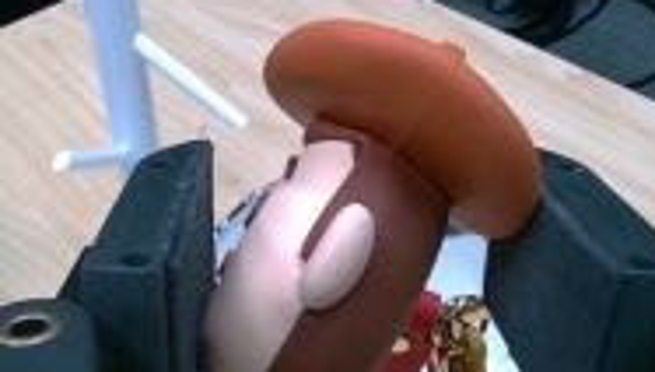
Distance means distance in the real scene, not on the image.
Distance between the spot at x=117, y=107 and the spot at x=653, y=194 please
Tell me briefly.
The distance is about 294 mm.
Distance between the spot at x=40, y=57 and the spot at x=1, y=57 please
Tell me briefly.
The distance is about 27 mm.
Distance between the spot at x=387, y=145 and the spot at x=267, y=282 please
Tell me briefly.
The distance is about 21 mm.
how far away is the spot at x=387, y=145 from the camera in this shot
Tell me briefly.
90 mm, roughly.
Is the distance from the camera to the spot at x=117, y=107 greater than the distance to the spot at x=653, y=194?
no
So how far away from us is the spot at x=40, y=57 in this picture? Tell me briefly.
521 mm, roughly.
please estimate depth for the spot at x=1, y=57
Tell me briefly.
Maybe 520 mm.
